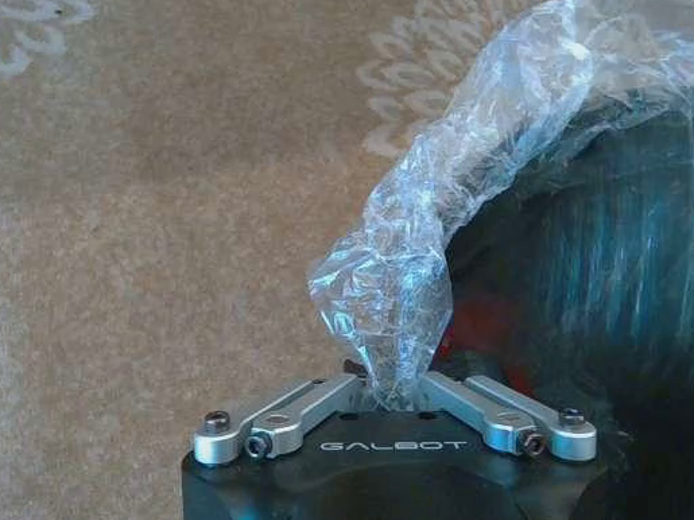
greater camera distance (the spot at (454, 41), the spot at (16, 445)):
The spot at (454, 41).
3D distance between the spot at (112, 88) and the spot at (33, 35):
10.6 cm.
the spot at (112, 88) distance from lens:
54.9 cm.
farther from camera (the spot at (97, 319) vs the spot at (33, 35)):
The spot at (33, 35).
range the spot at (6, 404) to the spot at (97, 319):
9.2 cm.
